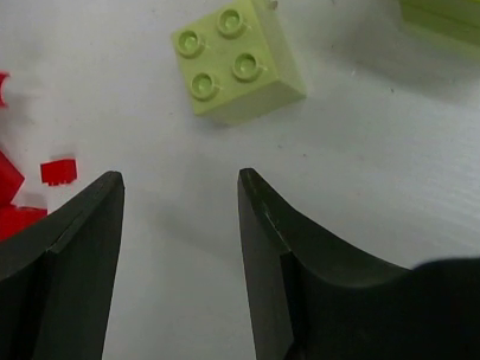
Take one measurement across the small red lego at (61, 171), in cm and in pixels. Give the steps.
True span ≈ 1.7 cm
Opposite edges: (42, 174), (76, 170)
Span in the image = √((76 - 42)² + (174 - 170)²) = 34 px
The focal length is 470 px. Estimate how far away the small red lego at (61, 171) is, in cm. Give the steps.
Distance = focal length × true span / span in the image = 470 × 1.7 / 34 = 23.5 cm
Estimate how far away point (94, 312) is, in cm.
10.0
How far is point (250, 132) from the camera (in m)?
0.188
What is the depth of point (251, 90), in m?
0.149
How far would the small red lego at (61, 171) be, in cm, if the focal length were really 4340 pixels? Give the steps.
Distance = focal length × true span / span in the image = 4340 × 1.7 / 34 = 217.0 cm
